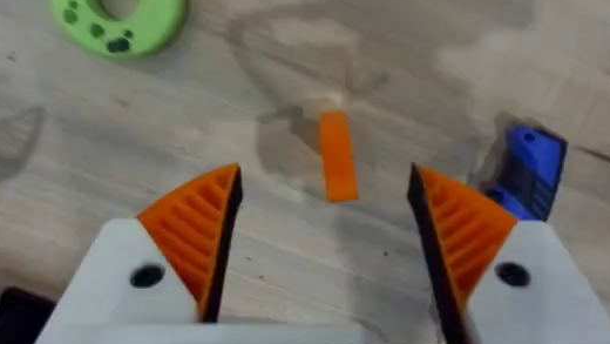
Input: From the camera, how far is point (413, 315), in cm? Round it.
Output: approx. 41cm
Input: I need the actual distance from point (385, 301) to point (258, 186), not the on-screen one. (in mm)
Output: approx. 163mm
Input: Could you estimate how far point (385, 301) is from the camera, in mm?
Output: approx. 404mm
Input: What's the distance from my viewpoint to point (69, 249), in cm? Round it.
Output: approx. 38cm
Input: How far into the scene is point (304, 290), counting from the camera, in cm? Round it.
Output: approx. 40cm
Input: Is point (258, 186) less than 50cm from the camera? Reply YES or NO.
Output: YES
